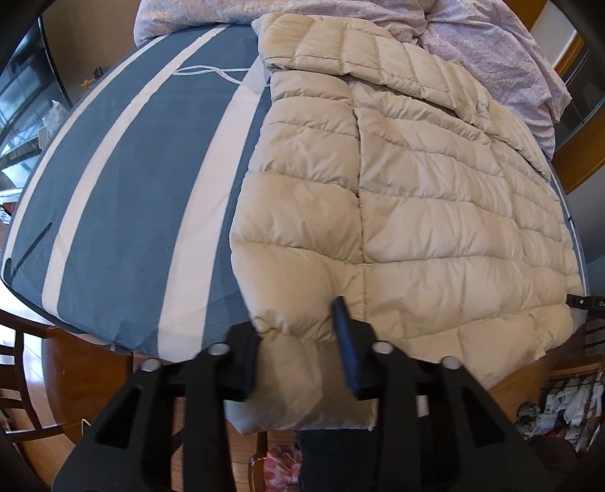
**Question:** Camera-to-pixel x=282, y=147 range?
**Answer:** 0.145 meters.

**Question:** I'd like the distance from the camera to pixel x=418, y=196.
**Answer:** 0.150 meters.

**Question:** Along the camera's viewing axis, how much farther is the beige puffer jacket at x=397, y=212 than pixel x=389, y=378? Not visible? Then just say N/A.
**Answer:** 0.082 meters.

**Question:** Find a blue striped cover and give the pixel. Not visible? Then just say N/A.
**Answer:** x=125, y=212

